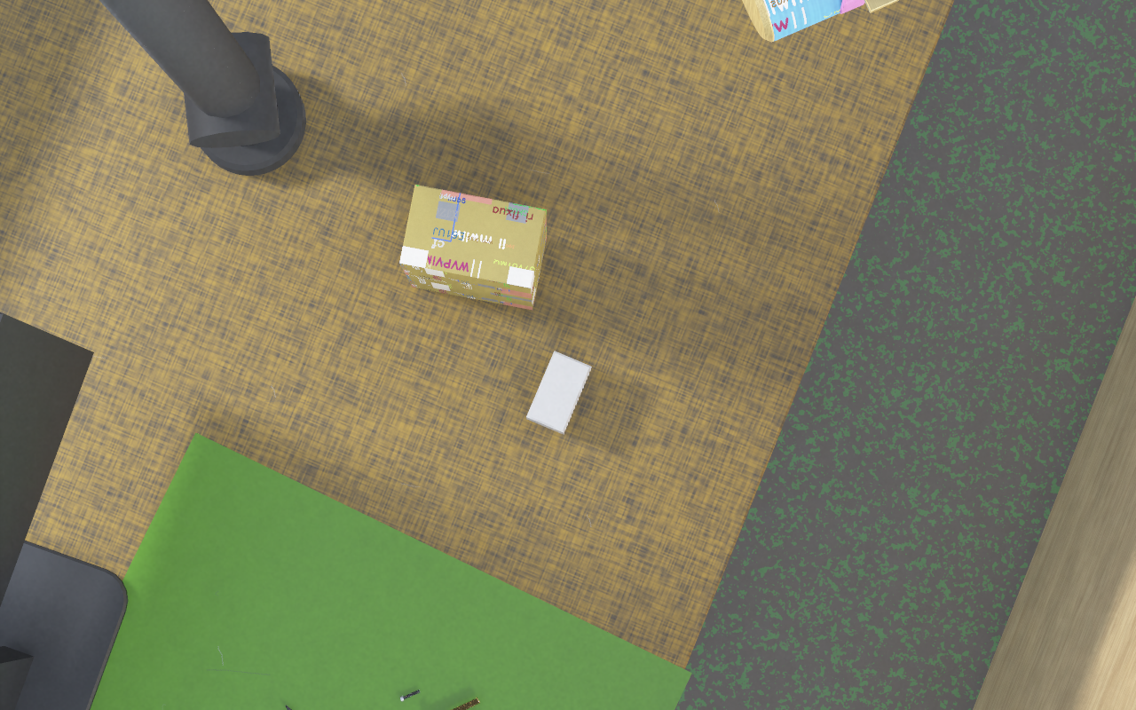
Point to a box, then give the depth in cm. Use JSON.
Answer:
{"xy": [474, 247], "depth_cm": 189.6}

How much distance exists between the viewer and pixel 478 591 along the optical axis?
6.734 ft

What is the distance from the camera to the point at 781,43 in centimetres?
208.7

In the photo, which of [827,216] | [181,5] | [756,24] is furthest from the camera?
[827,216]

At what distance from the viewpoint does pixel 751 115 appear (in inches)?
82.00

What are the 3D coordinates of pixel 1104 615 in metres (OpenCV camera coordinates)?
(0.474, 0.230, 2.295)

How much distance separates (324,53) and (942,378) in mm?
940

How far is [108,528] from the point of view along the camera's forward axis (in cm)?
205.5

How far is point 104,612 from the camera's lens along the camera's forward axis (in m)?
2.040

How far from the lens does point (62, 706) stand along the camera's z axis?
2034 millimetres

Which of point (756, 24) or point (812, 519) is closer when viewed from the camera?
point (756, 24)

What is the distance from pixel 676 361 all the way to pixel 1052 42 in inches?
35.81

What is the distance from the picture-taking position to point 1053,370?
9.068 ft

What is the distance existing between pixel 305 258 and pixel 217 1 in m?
0.220

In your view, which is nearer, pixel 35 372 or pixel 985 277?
pixel 35 372

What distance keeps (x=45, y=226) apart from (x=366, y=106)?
27.4 cm

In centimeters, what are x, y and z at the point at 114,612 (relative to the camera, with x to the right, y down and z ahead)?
(-35.7, 20.3, 204.0)

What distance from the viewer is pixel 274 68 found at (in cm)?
205.0
